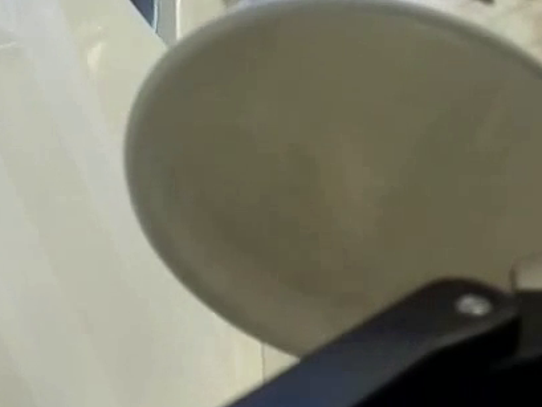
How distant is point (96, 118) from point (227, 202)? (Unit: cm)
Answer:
31.2 cm
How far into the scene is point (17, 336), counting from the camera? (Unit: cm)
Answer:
37.2 cm
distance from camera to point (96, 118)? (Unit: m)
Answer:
0.484 m
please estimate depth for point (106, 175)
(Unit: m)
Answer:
0.475 m
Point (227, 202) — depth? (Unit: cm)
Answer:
18.4 cm
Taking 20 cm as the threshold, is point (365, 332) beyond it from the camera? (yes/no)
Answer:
no
